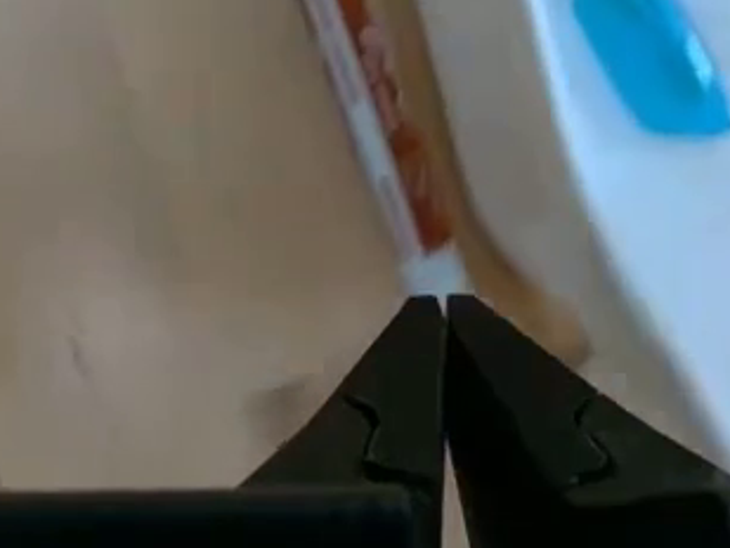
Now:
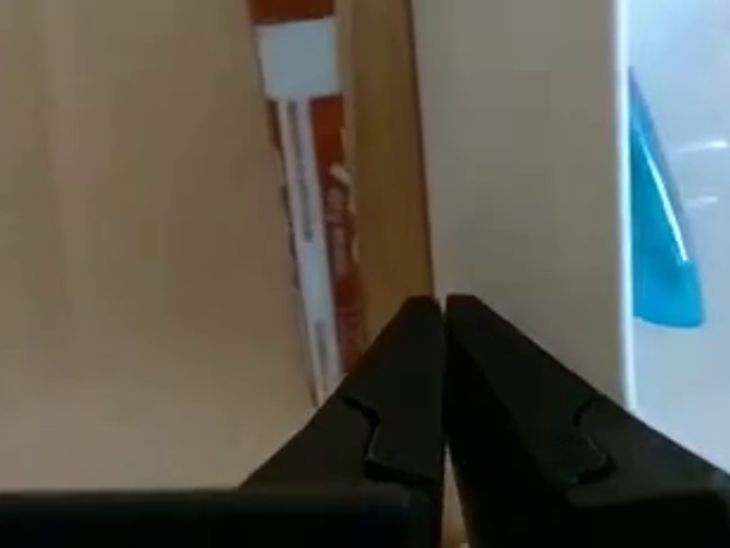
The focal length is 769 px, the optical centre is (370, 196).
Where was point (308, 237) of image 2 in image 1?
[356, 102]
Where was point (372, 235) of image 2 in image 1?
[414, 87]
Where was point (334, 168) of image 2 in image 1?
[364, 33]
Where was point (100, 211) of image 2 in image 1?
[171, 111]
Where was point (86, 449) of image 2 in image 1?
[207, 319]
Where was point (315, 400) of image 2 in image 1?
[397, 248]
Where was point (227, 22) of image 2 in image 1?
out of view
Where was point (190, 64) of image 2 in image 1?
out of view
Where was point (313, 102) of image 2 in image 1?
out of view
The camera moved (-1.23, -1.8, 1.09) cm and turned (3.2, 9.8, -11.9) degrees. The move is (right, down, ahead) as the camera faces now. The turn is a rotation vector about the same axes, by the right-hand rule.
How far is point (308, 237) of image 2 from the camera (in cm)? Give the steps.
Match in image 1: (356, 102)
Lens distortion: small
With the camera's turn undone = (356, 102) rotated by (-3.2, -9.8, 11.9) degrees = (240, 129)
Shift in y = 129 - 237 = -108 px
Pixels from centre = 129 - 196 = -67 px
Depth = (focal length × move down - pixels from centre × move ahead) / shift = (769 × (-1.8) - (-67) × 1.09) / (-108) = (-1384.2 - (-73.03)) / (-108) = -1311.17 / (-108) = 12.1 cm
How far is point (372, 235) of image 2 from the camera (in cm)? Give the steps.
Match in image 1: (414, 87)
Lens distortion: small
With the camera's turn undone = (414, 87) rotated by (-3.2, -9.8, 11.9) degrees = (300, 128)
Shift in y = 128 - 235 = -107 px
Pixels from centre = 128 - 196 = -68 px
Depth = (focal length × move down - pixels from centre × move ahead) / shift = (769 × (-1.8) - (-68) × 1.09) / (-107) = (-1384.2 - (-74.12)) / (-107) = -1310.08 / (-107) = 12.2 cm
